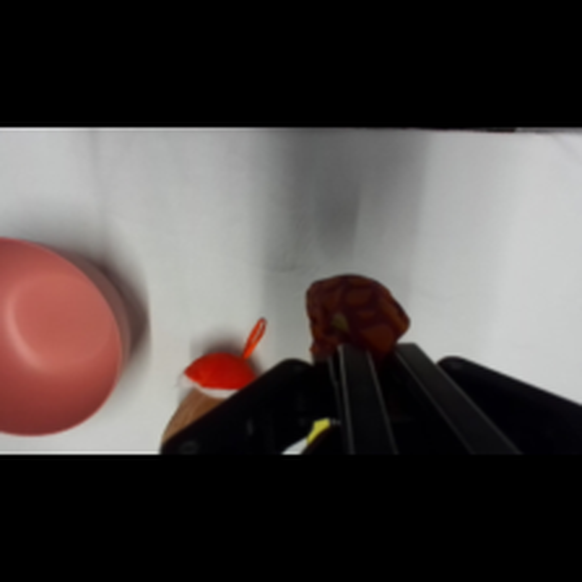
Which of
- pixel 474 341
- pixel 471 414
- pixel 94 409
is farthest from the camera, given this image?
pixel 474 341

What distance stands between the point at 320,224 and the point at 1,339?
333 mm

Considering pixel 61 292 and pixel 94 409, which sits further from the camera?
pixel 61 292

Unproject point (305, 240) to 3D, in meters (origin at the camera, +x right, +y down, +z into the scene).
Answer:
(0.013, -0.053, 0.305)

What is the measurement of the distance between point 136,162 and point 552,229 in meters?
0.40

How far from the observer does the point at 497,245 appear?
311 millimetres

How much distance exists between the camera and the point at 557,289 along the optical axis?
1.060 ft

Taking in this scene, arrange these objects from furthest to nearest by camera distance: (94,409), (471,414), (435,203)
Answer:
(435,203)
(94,409)
(471,414)

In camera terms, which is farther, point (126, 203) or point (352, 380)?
point (126, 203)

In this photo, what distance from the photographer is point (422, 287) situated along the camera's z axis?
31.8cm

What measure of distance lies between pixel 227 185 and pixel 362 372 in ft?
0.81

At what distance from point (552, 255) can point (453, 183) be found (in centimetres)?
12.9

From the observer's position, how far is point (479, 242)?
1.018 ft

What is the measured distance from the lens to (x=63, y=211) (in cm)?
29.3

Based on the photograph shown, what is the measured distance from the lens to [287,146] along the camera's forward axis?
0.939 feet

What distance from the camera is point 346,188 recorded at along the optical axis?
0.30 meters

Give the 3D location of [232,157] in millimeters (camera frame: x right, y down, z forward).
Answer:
(-54, -126, 287)

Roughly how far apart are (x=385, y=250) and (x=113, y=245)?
0.26 m

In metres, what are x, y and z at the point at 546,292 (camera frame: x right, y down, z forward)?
(0.262, -0.003, 0.323)

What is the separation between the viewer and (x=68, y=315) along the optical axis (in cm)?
31.4

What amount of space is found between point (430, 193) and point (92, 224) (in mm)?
321

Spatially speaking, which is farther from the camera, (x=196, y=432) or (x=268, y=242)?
(x=268, y=242)

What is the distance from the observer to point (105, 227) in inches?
11.69
